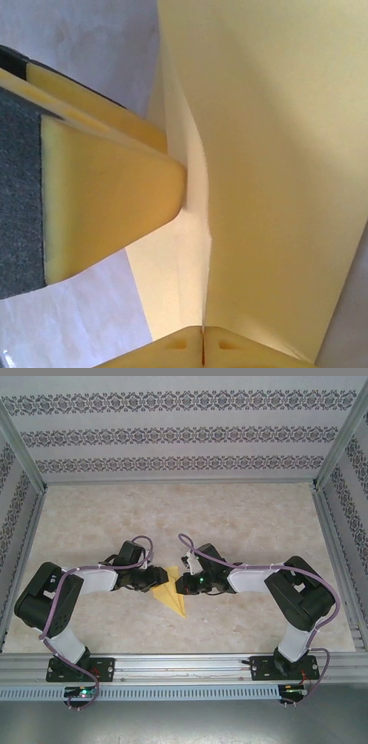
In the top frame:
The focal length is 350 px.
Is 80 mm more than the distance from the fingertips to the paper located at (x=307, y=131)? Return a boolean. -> True
